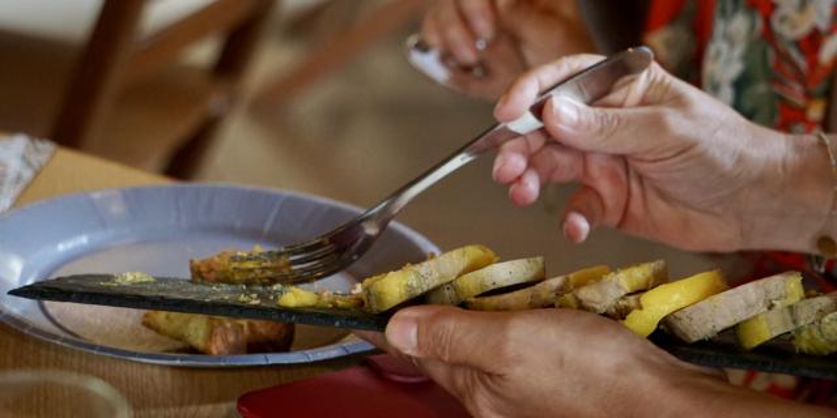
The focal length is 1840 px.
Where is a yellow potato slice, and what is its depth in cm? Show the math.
Position in the image: (734, 306)
Edges: (668, 329), (801, 281)
Span in pixels = √((801 - 668)² + (329 - 281)²) = 141 px
True span ≈ 5.1 cm
Depth = focal length · true span / span in pixels = 1840 · 5.1 / 141 = 66.6 cm
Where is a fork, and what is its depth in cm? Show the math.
Position in the image: (383, 212)
Edges: (262, 278), (642, 47)
Span in pixels = √((642 - 262)² + (278 - 47)²) = 445 px
True span ≈ 19.8 cm
Depth = focal length · true span / span in pixels = 1840 · 19.8 / 445 = 81.9 cm
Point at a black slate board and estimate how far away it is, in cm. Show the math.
Position in the image: (192, 301)
Edges: (12, 290), (386, 319)
Span in pixels = √((386 - 12)² + (319 - 290)²) = 375 px
True span ≈ 13.9 cm
Depth = focal length · true span / span in pixels = 1840 · 13.9 / 375 = 68.2 cm
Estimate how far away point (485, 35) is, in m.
1.032
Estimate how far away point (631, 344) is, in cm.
67.0
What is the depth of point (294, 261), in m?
0.802
